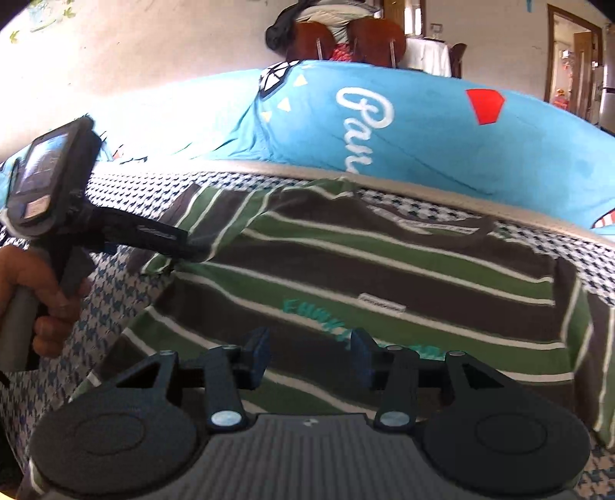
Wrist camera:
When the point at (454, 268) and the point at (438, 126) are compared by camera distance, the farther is the point at (438, 126).
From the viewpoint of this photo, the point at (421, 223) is 0.295m away.
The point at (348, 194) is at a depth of 0.321m.
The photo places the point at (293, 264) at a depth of 0.262m.
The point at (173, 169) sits 0.490m from the camera.
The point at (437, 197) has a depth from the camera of 0.340m.
